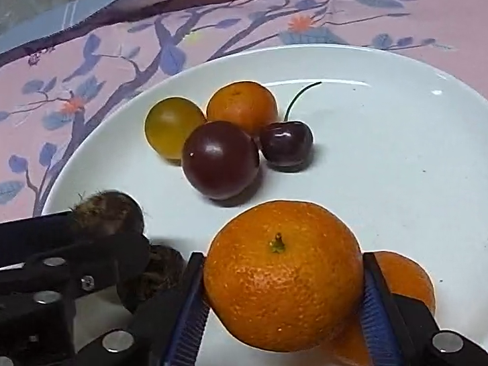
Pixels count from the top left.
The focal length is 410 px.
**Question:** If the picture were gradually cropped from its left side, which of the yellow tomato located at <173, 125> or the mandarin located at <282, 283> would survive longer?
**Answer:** the mandarin

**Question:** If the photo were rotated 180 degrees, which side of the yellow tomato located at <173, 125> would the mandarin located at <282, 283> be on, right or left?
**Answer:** left

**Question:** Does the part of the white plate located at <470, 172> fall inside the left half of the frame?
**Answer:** no

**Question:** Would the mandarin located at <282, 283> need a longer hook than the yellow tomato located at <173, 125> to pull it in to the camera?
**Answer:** no

